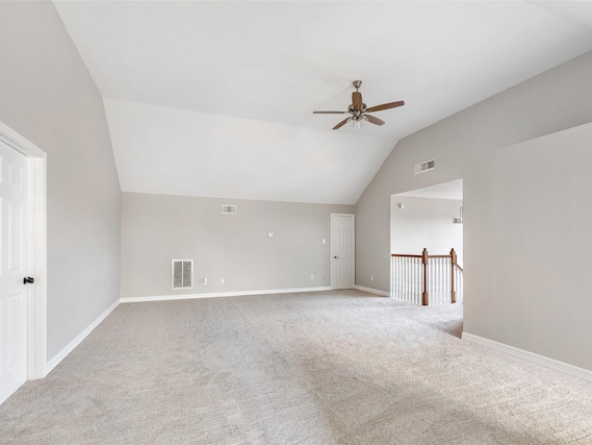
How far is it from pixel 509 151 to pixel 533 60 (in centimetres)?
120

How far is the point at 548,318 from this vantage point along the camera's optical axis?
341cm

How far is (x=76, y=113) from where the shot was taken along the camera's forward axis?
3738 mm

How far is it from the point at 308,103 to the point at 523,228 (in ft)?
11.7

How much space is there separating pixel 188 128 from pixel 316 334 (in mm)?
4319

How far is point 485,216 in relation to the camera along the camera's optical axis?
4.16 meters

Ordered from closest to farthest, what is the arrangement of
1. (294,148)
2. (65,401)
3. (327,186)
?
1. (65,401)
2. (294,148)
3. (327,186)

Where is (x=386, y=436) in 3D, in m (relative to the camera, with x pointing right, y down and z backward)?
(0.63, 1.49, -2.11)

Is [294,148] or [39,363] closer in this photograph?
[39,363]

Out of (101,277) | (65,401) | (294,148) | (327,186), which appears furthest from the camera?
(327,186)

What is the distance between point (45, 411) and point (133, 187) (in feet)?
17.3

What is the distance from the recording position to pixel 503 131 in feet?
15.5

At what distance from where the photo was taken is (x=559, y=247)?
11.0ft

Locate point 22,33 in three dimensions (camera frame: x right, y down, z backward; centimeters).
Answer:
(-227, -156, -249)

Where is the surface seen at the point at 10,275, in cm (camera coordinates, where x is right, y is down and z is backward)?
(-246, 46, -258)

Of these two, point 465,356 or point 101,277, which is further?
point 101,277

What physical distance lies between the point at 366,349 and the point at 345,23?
376 cm

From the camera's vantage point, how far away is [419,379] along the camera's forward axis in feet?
9.79

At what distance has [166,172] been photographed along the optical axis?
21.6 ft

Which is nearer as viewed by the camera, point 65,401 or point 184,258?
point 65,401

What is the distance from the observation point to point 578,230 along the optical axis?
3179 millimetres

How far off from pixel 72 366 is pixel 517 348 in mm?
5114

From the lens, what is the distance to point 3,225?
2.46 m
